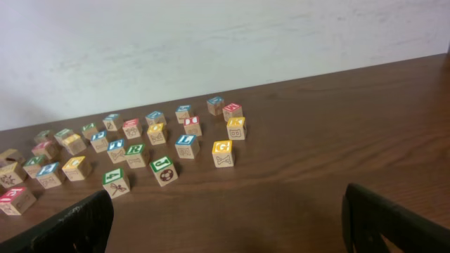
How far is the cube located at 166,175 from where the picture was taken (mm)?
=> 347 mm
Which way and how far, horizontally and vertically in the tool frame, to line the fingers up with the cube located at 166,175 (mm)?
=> left: 87 mm, down: 142 mm
